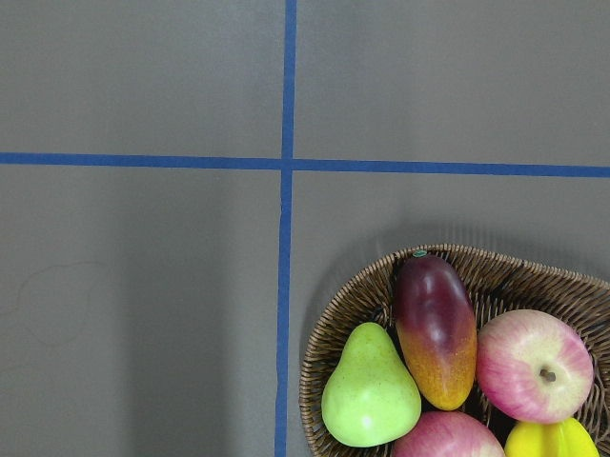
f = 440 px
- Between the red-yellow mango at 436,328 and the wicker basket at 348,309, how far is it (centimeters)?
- about 7.6cm
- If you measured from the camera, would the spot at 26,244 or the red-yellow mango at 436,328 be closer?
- the red-yellow mango at 436,328
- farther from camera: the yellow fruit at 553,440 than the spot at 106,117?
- no
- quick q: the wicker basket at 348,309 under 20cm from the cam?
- no
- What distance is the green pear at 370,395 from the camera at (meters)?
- about 0.318m
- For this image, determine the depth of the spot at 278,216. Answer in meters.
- about 0.391m
